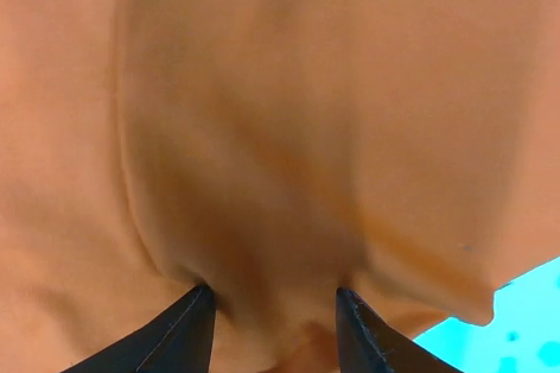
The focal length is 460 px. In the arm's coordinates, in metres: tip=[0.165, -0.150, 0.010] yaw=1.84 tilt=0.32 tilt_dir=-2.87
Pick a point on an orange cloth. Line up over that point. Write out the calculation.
Orange cloth: at (268, 108)
Spot straight below the gripper: (274, 293)
Error right in the image: about 0.000 m
Error up in the image: about 0.059 m
Image right, in the arm's axes = (cos(yaw), sin(yaw)) = (cos(1.84), sin(1.84)) = (-0.266, 0.964)
Image up, in the arm's axes = (-sin(yaw), cos(yaw)) = (-0.964, -0.266)
Move = error right * image right + error up * image up = 0.000 * (-0.266, 0.964) + 0.059 * (-0.964, -0.266) = (-0.057, -0.016) m
Target = tip + move = (0.165, -0.150) + (-0.057, -0.016) = (0.108, -0.166) m
Length of the move = sqrt((-0.057)^2 + (-0.016)^2) = 0.059 m
Lined up to begin with (within 0.02 m)? 0.059 >= 0.02, so no
